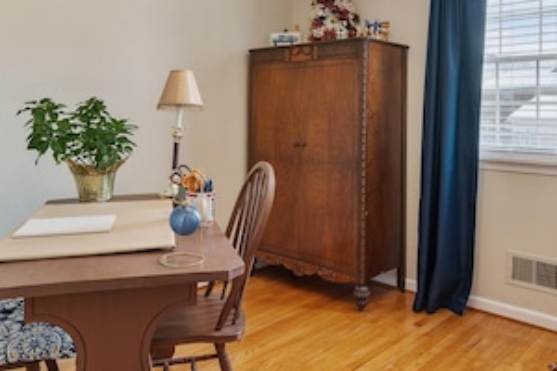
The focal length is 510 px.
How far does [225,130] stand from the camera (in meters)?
3.56

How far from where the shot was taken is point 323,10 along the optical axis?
331 cm

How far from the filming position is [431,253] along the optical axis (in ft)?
10.2

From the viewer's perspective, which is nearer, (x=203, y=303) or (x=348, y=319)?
(x=203, y=303)

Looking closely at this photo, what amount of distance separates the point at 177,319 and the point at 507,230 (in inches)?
76.5

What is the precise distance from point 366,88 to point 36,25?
5.93 feet

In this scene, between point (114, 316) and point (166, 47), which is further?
point (166, 47)

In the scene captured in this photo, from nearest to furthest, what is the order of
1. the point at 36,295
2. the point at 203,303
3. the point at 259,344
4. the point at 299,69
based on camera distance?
1. the point at 36,295
2. the point at 203,303
3. the point at 259,344
4. the point at 299,69

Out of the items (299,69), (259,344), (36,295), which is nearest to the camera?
(36,295)

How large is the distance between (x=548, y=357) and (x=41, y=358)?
7.18 feet

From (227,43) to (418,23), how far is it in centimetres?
130

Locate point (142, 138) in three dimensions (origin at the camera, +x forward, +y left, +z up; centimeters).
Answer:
(311, 81, 30)

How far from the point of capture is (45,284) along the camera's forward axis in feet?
4.28

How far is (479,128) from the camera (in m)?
2.88

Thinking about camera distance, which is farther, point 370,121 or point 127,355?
point 370,121

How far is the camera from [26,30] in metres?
2.58

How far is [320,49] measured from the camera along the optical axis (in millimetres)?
3094

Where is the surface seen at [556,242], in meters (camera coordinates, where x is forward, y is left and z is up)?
(2.72, -1.48, -0.29)

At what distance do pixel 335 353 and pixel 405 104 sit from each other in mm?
1555

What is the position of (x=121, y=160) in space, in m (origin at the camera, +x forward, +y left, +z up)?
(2.44, 0.73, 0.13)

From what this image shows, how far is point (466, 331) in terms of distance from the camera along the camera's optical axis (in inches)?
111

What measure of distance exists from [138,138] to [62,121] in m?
0.76

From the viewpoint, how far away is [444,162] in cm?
295
